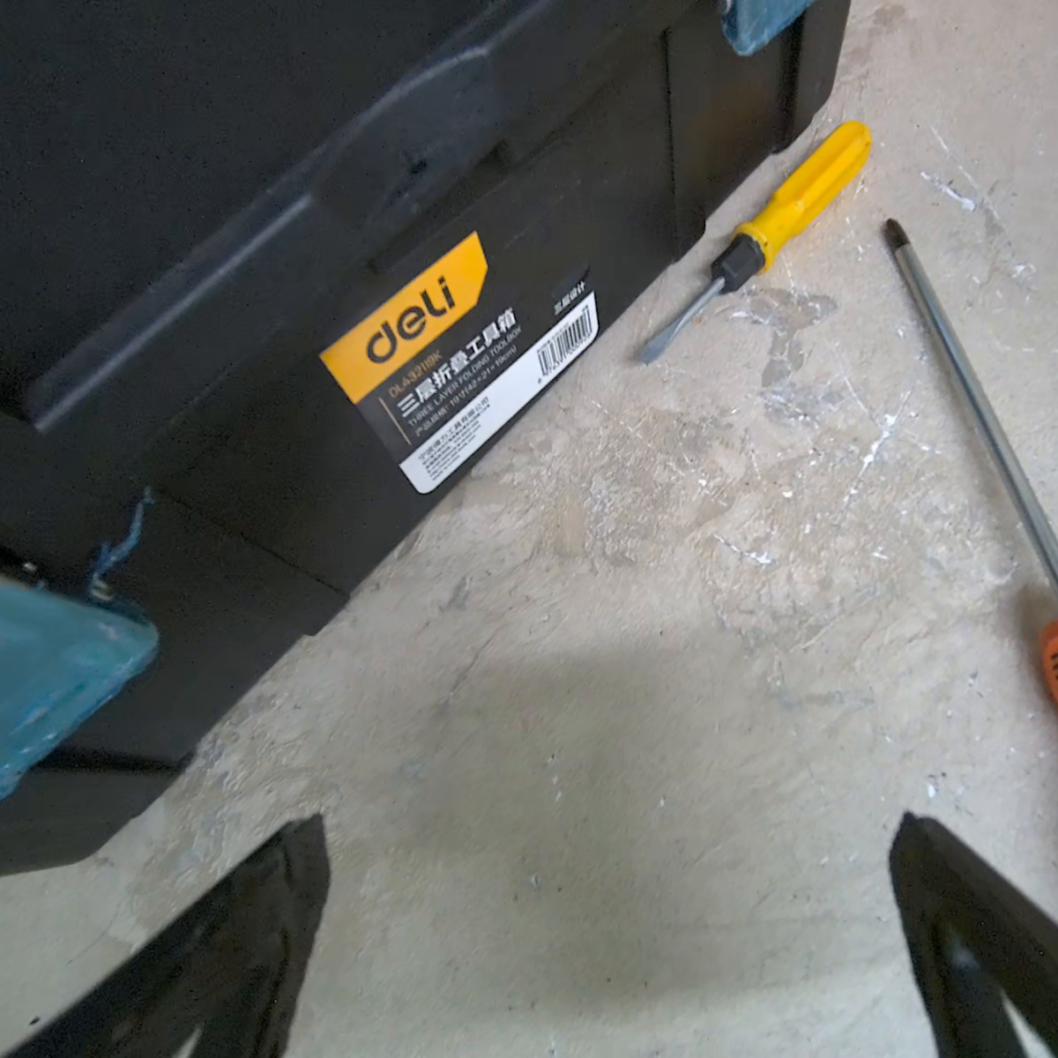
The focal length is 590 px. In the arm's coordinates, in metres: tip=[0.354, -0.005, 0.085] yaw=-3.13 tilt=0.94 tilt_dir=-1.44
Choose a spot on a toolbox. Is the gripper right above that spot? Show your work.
Toolbox: at (219, 255)
Going straight down, the gripper lands at: (660, 845)
Error right in the picture ≈ -0.065 m
Error up in the picture ≈ 0.091 m
Picture right, in the arm's axes = (cos(yaw), sin(yaw)) = (cos(-3.13), sin(-3.13)) = (-1.000, -0.012)
Picture up, in the arm's axes = (-sin(yaw), cos(yaw)) = (0.012, -1.000)
Move = error right * picture right + error up * picture up = -0.065 * (-1.000, -0.012) + 0.091 * (0.012, -1.000) = (0.066, -0.090) m
New position = tip + move = (0.354, -0.005) + (0.066, -0.090) = (0.420, -0.095) m
Distance to move = sqrt(0.066^2 + (-0.090)^2) = 0.112 m
Lined up (within 0.02 m)? 0.112 >= 0.02, so no
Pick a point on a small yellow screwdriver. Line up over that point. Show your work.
Small yellow screwdriver: at (836, 163)
Going straight down, the gripper lands at: (660, 845)
Error right in the picture ≈ 0.079 m
Error up in the picture ≈ 0.218 m
Picture right, in the arm's axes = (cos(yaw), sin(yaw)) = (cos(-3.13), sin(-3.13)) = (-1.000, -0.012)
Picture up, in the arm's axes = (-sin(yaw), cos(yaw)) = (0.012, -1.000)
Move = error right * picture right + error up * picture up = 0.079 * (-1.000, -0.012) + 0.218 * (0.012, -1.000) = (-0.076, -0.219) m
New position = tip + move = (0.354, -0.005) + (-0.076, -0.219) = (0.278, -0.224) m
Distance to move = sqrt((-0.076)^2 + (-0.219)^2) = 0.232 m
Already lined up (within 0.02 m)? 0.232 >= 0.02, so no
